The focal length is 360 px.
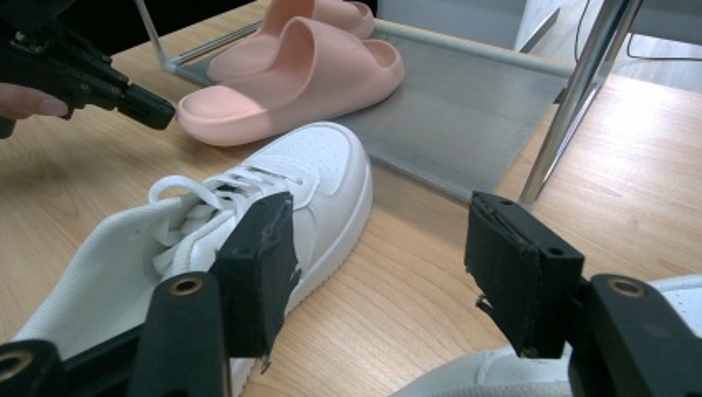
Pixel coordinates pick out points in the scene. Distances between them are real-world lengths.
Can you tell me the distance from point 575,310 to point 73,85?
1.106 feet

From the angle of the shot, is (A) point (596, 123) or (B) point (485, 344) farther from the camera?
(A) point (596, 123)

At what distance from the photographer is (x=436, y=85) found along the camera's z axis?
0.42 metres

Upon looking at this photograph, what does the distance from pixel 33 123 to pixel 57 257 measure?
9.19 inches

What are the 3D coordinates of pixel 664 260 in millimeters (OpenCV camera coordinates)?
(218, 44, 248)

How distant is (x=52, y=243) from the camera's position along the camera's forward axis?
28.4 centimetres

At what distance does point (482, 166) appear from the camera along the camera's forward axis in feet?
1.05

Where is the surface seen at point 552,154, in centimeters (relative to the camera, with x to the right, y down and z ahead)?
(12.6, -2.7, 22.3)

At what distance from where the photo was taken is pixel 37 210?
0.31m

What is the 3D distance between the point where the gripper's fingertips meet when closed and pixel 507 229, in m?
0.04

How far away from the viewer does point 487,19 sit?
162.8 cm

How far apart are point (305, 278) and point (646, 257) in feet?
0.78

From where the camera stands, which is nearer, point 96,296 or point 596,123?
point 96,296

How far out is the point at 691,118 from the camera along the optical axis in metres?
0.36

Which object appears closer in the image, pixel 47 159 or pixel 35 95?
pixel 35 95

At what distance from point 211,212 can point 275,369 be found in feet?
0.33

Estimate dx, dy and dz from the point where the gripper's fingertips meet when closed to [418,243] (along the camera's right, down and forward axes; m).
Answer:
(0.041, 0.028, 0.155)

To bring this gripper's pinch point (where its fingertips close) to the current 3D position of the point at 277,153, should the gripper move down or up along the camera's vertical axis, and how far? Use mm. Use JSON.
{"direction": "up", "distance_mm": 38}

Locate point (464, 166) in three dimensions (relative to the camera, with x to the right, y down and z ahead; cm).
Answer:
(10.2, -2.8, 32.2)

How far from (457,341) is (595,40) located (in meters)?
0.18

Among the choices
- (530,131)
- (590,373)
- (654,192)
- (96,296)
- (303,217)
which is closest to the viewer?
(590,373)

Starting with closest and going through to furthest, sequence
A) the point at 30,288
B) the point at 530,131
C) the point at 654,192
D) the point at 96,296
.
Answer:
the point at 96,296, the point at 30,288, the point at 654,192, the point at 530,131

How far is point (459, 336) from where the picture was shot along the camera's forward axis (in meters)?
0.22

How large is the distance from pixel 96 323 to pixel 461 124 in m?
0.33

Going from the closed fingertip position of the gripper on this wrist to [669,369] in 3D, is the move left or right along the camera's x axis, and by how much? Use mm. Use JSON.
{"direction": "right", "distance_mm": 34}

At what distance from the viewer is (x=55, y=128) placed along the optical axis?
0.40m

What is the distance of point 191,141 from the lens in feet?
1.22
